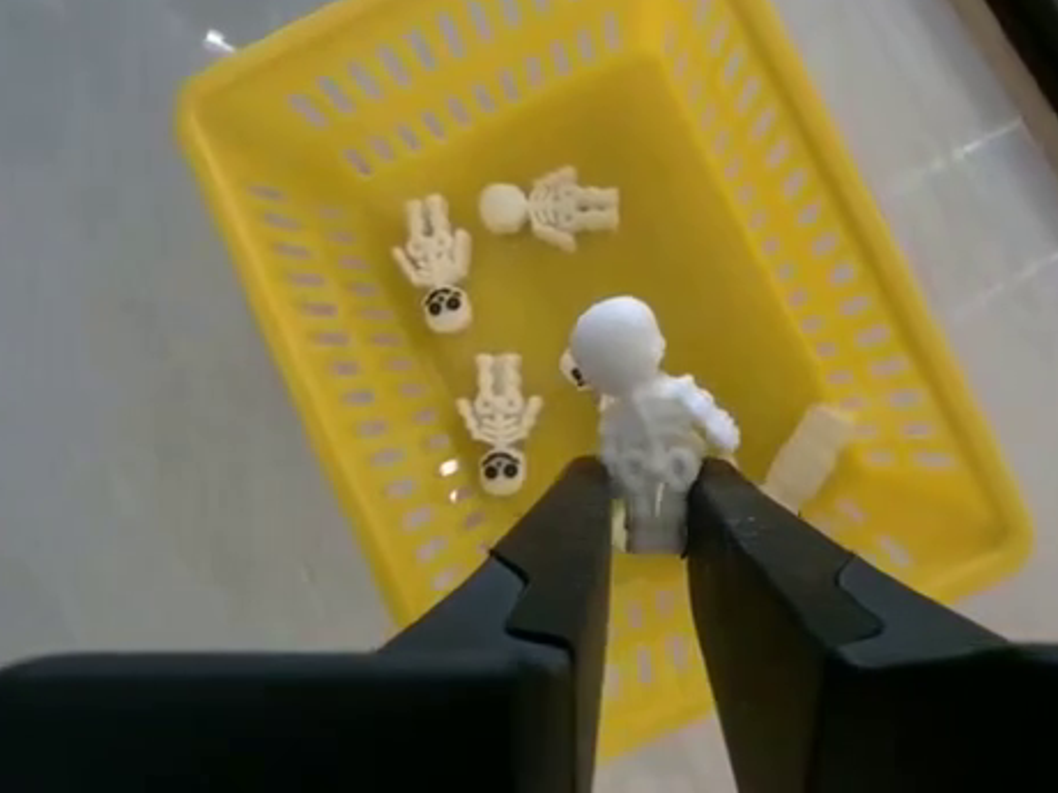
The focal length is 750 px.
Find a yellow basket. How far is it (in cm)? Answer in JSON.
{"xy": [548, 311], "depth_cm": 19.2}
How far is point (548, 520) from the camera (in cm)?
8.5
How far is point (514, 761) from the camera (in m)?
0.035
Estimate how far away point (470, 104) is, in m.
0.180
